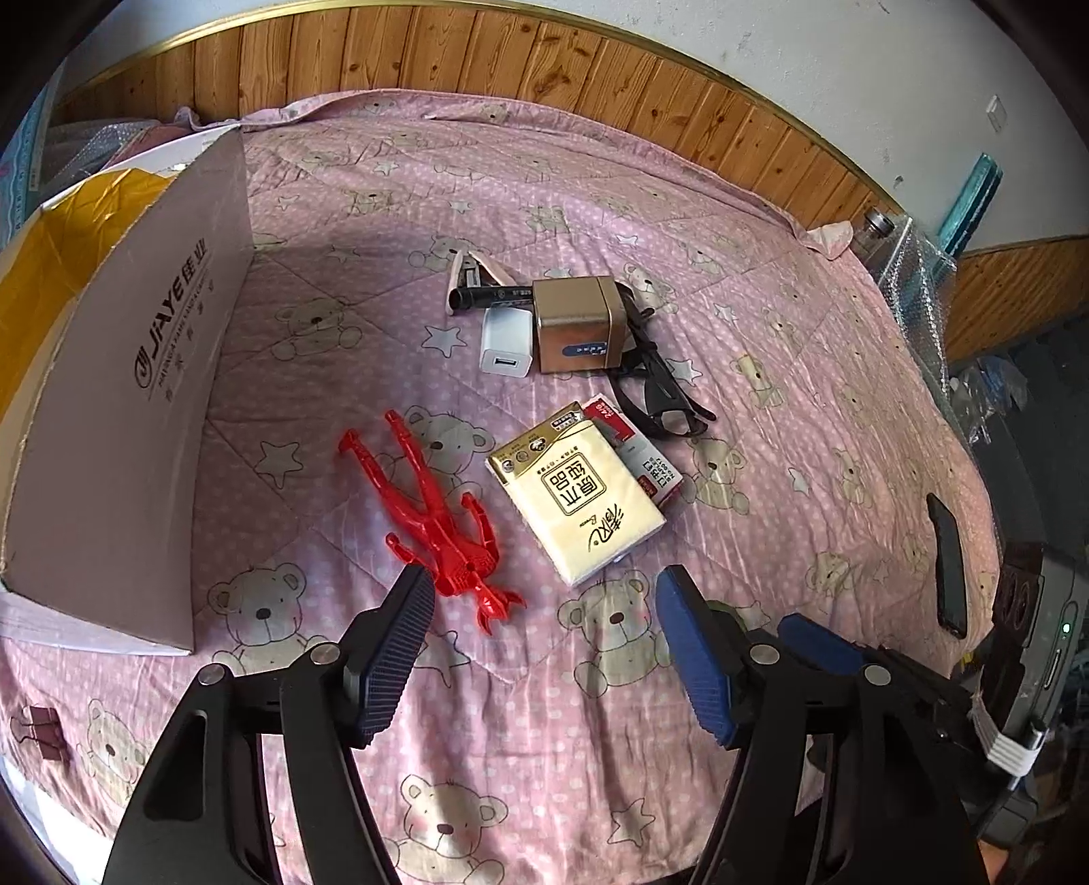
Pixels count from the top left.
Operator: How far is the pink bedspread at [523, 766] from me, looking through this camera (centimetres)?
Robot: It's about 14.9 cm away.
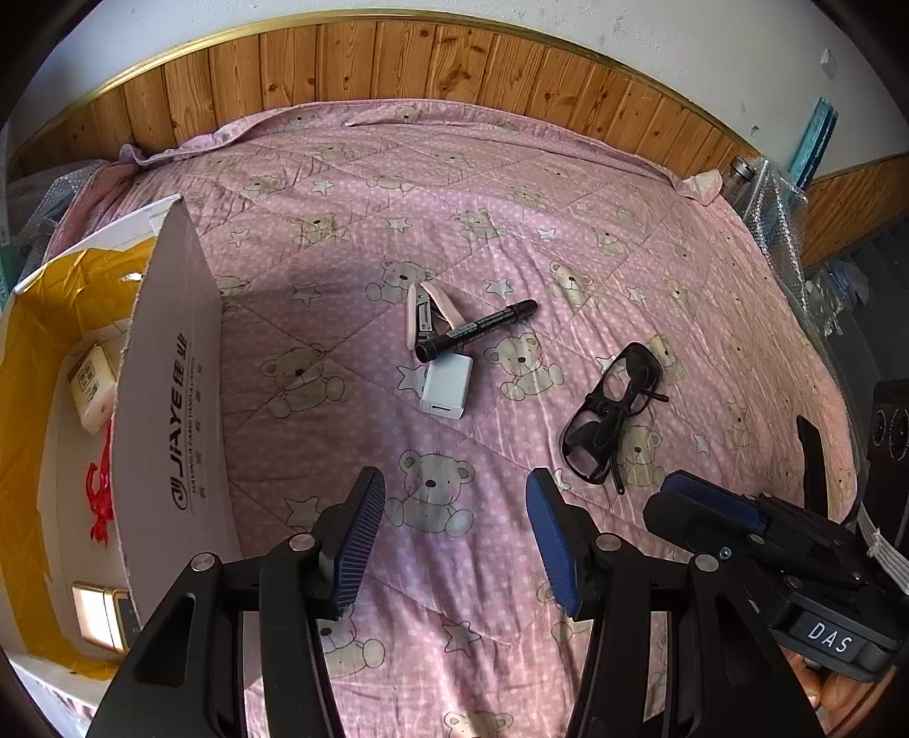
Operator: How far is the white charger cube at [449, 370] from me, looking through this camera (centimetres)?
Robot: It's about 25.2 cm away.
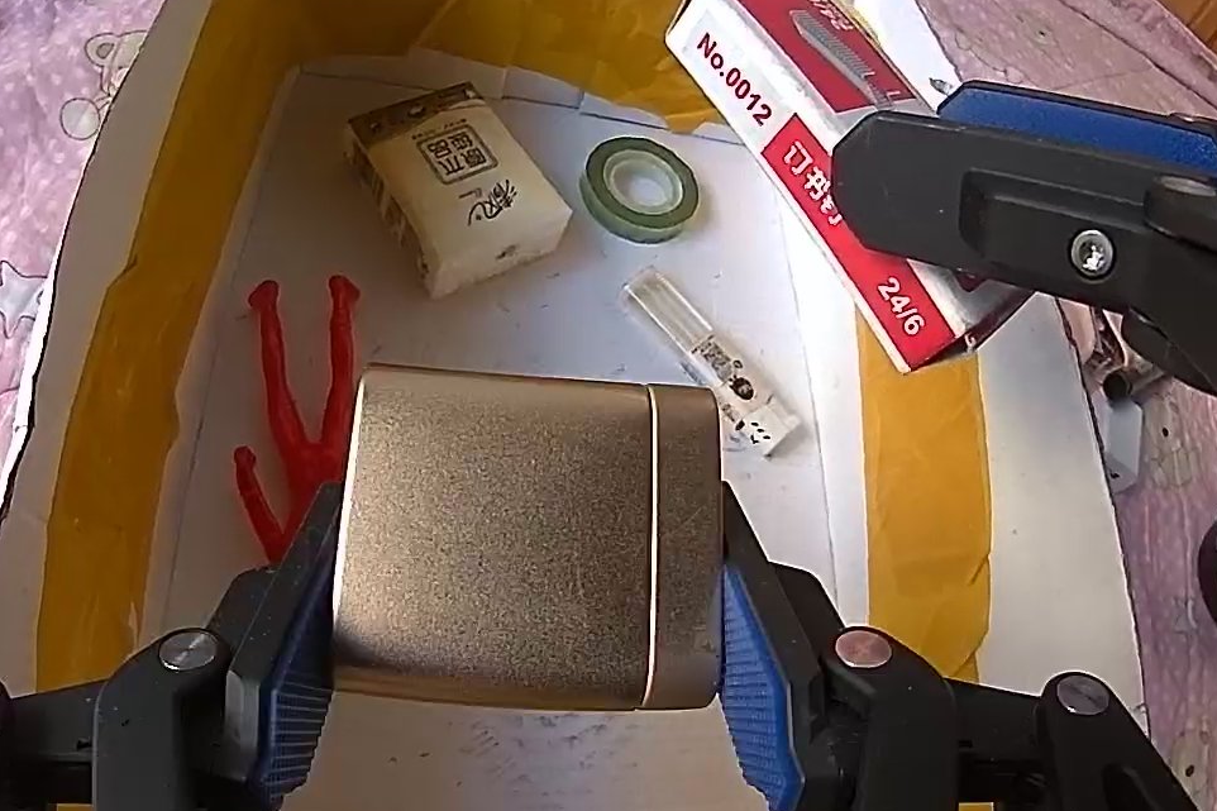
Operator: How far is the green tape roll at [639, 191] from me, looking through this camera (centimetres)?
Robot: It's about 31.3 cm away.
